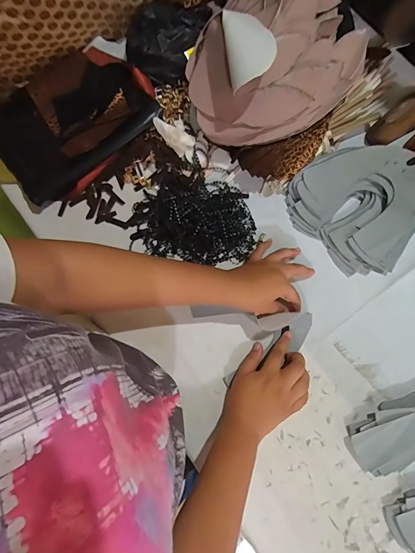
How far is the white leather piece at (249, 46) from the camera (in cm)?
41.3
